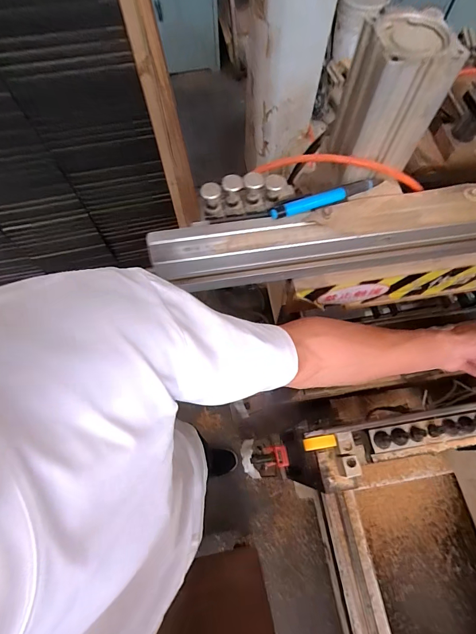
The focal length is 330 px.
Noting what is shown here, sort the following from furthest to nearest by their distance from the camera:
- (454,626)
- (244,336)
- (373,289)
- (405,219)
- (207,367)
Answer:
(454,626), (373,289), (405,219), (244,336), (207,367)

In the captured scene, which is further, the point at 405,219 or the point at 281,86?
the point at 281,86

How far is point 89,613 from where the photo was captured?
19.5cm

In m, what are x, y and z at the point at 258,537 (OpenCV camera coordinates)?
(0.082, 0.869, 1.304)

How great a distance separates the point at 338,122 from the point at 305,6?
45.9 centimetres

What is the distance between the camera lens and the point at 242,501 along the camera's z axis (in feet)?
4.456

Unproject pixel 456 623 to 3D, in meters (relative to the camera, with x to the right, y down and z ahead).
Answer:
(0.806, 1.132, 1.225)

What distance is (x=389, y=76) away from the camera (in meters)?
0.247

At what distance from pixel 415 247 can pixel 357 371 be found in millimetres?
160

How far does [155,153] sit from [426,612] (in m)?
1.757

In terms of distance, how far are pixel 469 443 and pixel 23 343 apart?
0.753 m

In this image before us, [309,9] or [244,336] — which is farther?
[309,9]

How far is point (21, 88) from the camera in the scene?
483 mm

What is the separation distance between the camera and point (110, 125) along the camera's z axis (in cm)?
56.2

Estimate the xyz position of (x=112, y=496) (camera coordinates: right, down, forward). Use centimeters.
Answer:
(-7.6, 10.9, 20.1)

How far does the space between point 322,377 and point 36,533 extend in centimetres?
31.1

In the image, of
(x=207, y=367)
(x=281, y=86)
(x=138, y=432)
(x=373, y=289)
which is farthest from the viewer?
(x=281, y=86)

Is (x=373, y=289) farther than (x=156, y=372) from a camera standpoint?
Yes

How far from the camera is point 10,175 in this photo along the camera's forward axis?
2.010 feet

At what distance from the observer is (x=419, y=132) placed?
0.960 ft

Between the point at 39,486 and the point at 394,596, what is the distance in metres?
1.615

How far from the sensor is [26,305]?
185 millimetres

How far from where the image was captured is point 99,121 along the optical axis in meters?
0.554
